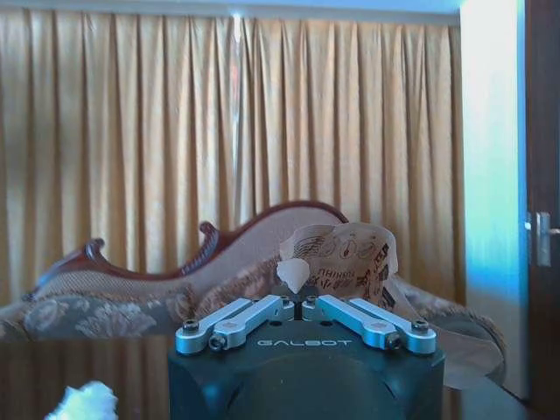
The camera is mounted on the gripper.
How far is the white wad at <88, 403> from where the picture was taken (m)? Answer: Approx. 0.34 m
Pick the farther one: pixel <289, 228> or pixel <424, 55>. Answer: Pixel <424, 55>
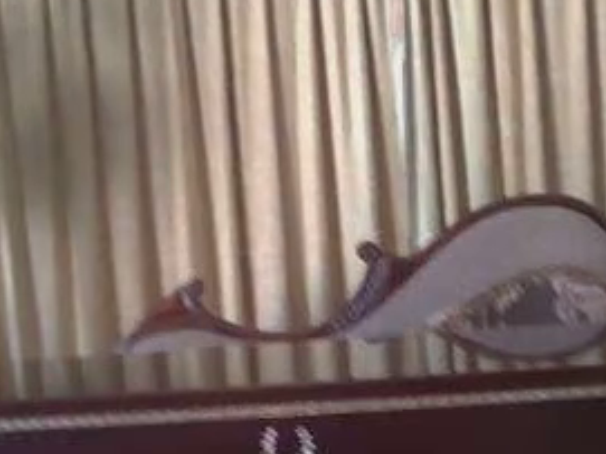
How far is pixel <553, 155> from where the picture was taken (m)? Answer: Approx. 3.26 m
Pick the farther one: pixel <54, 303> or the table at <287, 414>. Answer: Pixel <54, 303>
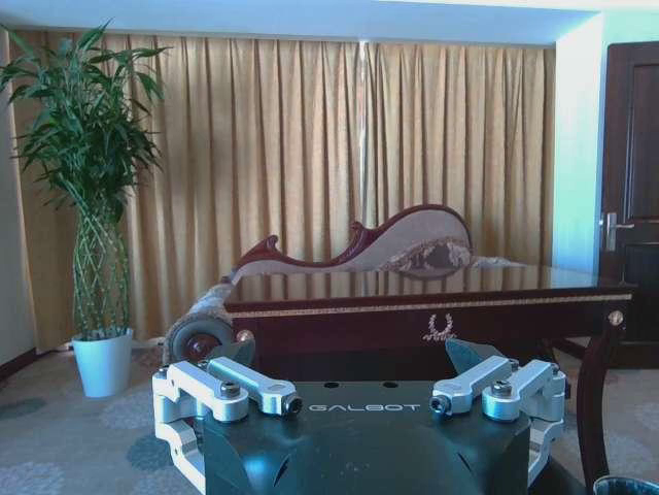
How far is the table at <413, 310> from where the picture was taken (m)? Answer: Approx. 1.12 m
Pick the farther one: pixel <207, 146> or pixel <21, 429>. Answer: Pixel <207, 146>
